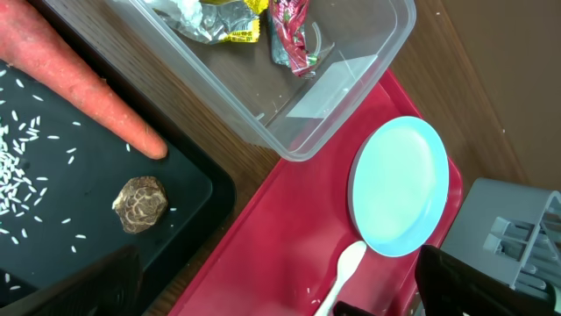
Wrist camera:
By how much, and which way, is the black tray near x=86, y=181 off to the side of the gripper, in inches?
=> 6.1 inches left
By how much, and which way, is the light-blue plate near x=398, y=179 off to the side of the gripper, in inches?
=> 6.4 inches right
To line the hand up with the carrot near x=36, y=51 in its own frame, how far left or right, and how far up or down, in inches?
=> 6.1 inches left, 2.2 inches up
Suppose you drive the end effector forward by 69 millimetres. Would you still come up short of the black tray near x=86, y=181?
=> yes
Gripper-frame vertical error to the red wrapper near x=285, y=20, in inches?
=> 2.8 inches up
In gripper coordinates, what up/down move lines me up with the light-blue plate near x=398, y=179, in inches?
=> 5.0 inches down
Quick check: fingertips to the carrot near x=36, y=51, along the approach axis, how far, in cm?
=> 11.8 centimetres
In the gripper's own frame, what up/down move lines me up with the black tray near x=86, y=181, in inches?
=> 1.7 inches down
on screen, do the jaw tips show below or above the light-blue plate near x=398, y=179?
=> below
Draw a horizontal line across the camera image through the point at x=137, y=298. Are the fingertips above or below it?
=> above
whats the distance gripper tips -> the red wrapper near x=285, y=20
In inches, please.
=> 9.9 inches
